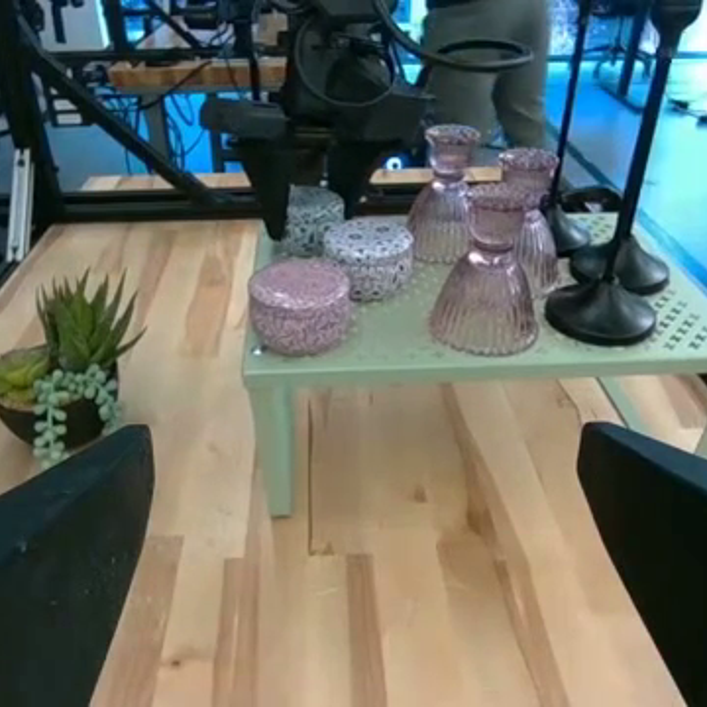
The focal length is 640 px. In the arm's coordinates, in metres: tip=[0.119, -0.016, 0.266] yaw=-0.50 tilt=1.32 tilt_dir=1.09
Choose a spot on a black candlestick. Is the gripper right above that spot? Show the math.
Black candlestick: at (603, 315)
Where the gripper would land: below the picture
Offset right in the picture ≈ 0.157 m
Offset up in the picture ≈ 0.263 m
Picture right, in the arm's axes = (cos(yaw), sin(yaw)) = (cos(-0.50), sin(-0.50)) = (0.878, -0.479)
Picture up, in the arm's axes = (-sin(yaw), cos(yaw)) = (0.479, 0.878)
Move = offset right × picture right + offset up × picture up = 0.157 × (0.878, -0.479) + 0.263 × (0.479, 0.878) = (0.264, 0.156) m
Goal = tip + move = (0.119, -0.016) + (0.264, 0.156) = (0.383, 0.140) m
Length of the move = √(0.264² + 0.156²) = 0.307 m
Lined up (within 0.02 m)? 0.307 ≥ 0.02, so no
